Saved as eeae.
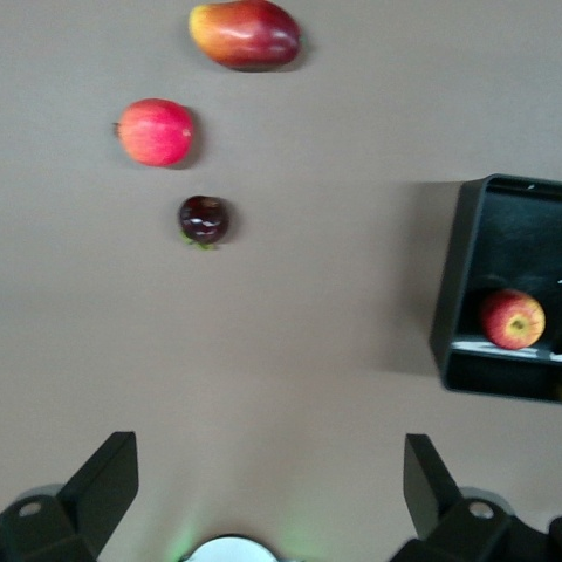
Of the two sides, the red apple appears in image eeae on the right.
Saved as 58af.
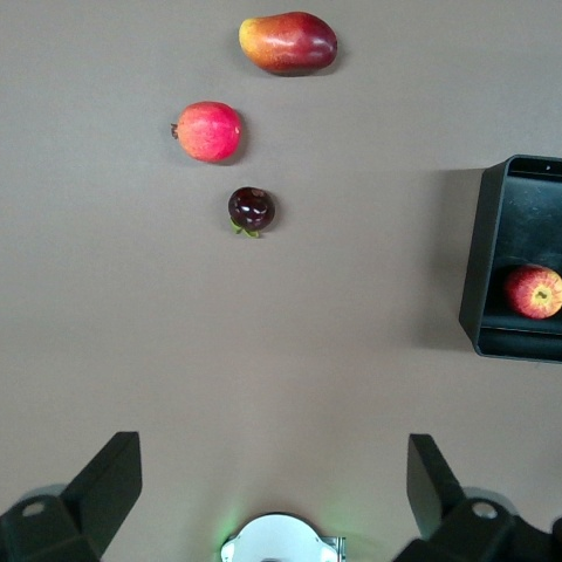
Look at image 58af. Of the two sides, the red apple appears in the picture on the right.
